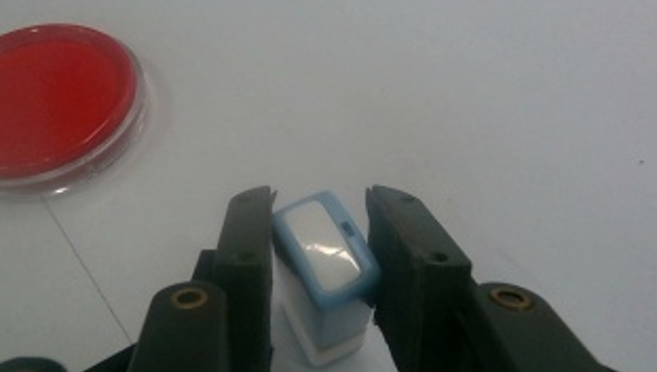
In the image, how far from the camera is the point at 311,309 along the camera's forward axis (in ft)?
0.265

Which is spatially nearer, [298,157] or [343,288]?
[343,288]

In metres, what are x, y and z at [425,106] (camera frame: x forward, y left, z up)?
(0.191, -0.038, 0.032)

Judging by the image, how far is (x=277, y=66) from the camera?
0.651 feet

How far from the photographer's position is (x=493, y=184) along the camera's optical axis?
0.172 metres

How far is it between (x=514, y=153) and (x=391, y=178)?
4.9cm

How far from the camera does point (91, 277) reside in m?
0.140

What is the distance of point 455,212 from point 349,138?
1.87 inches

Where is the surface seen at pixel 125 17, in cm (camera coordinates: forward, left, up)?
(21.0, 9.6, 7.9)

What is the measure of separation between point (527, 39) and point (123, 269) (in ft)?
0.640

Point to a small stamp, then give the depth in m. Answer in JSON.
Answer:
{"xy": [320, 269], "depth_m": 0.081}

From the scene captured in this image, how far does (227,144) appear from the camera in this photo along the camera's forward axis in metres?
0.173

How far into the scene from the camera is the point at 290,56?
202 millimetres

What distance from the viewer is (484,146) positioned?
0.596 feet

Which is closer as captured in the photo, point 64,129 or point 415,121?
point 64,129

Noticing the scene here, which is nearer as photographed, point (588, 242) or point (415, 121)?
point (588, 242)

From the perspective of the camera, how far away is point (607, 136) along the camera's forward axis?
0.189 metres

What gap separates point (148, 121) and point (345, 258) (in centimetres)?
12.9
